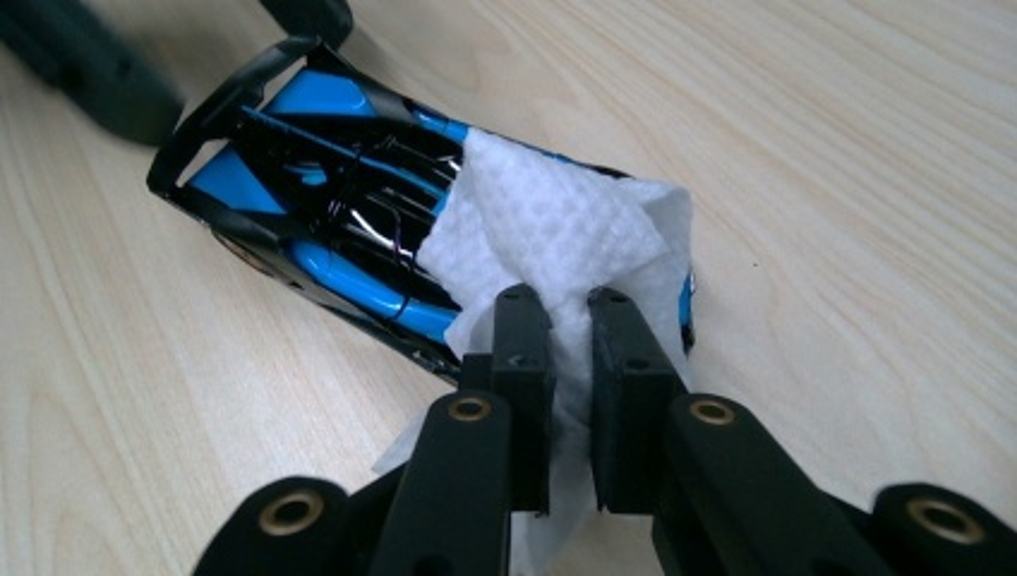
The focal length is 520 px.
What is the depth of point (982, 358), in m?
0.13
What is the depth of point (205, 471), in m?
0.13
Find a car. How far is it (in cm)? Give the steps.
Pixel: (320, 193)
Edge pixels: (292, 289), (406, 97)
Size in pixels = sqrt((406 - 292)^2 + (289 - 97)^2) = 223 px
True size: about 6.4 cm
Distance = focal length * true size / size in pixels = 520 * 6.4 / 223 = 14.9 cm
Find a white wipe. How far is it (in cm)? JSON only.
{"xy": [555, 226], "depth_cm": 9.3}
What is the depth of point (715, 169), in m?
0.16
